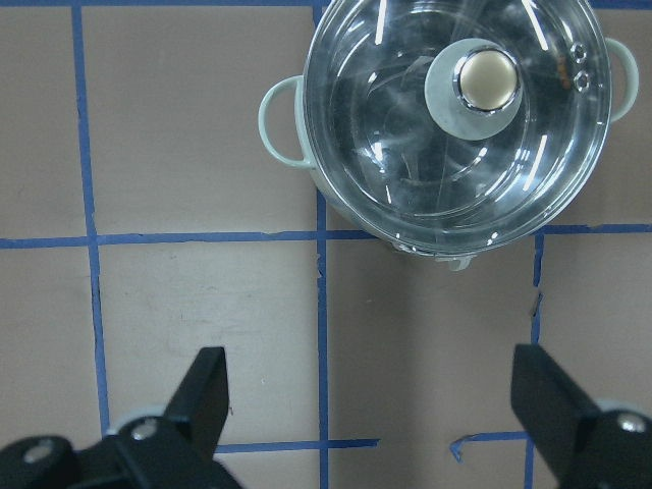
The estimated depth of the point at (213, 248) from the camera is 0.507 m.
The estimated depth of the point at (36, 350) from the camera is 0.509 m.
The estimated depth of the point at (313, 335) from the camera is 0.524 m.
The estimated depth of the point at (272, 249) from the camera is 0.511 m.
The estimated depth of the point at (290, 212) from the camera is 0.508 m.
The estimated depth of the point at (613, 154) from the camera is 0.520 m.
